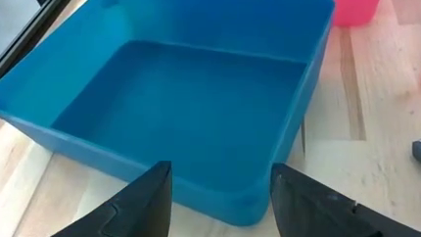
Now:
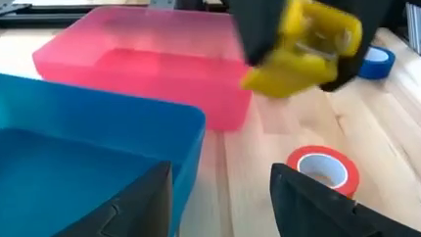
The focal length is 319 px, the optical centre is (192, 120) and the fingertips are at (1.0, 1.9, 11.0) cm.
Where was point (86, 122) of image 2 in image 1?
[204, 26]
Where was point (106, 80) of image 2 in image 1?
out of view
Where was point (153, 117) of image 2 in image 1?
[274, 12]
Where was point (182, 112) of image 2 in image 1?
[308, 2]
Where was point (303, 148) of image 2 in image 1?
out of view
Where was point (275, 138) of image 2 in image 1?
[415, 28]
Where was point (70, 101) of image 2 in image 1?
[188, 5]
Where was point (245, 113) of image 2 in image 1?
[377, 2]
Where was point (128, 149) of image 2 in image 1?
[247, 51]
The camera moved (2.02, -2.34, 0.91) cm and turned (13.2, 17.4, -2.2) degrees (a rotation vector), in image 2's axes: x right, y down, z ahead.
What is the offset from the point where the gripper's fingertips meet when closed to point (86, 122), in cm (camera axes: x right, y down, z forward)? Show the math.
Match in image 1: (204, 26)
Lens distortion: small
Corrected for the turn = (204, 26) rotated by (-13.2, -17.4, 2.2) degrees = (108, 99)
Disparity in y = 99 - 122 = -23 px
Pixels from centre = 99 - 120 = -21 px
Depth = (focal length * move down - pixels from centre * move ahead) / disparity = (319 * (-2.34) - (-21) * 0.91) / (-23) = (-746.46 - (-19.11)) / (-23) = -727.35 / (-23) = 31.6 cm
Right of the camera = (x - centre x) * depth / focal length = (86 - 192) * 31.6 / 319 = -10.5 cm
Down from the camera = (y - centre y) * depth / focal length = (122 - 120) * 31.6 / 319 = 0.2 cm
From the fingertips = (right, down, depth) - fingertips = (-10.5, 0.2, 31.6) - (1.0, 1.9, 11.0) = (-11.5, -1.7, 20.6) cm
Between the fingers? no
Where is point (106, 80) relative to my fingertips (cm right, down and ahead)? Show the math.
Match in image 1: out of view, so can't triangulate
Depth by eye ≈ 34.0 cm
Right of the camera = (x - centre x) * depth / focal length = (106 - 192) * 34.0 / 319 = -9.2 cm
Down from the camera = (y - centre y) * depth / focal length = (80 - 120) * 34.0 / 319 = -4.3 cm
From the fingertips = (right, down, depth) - fingertips = (-9.2, -4.3, 34.0) - (1.0, 1.9, 11.0) = (-10.2, -6.2, 23.0) cm
Between the fingers? no
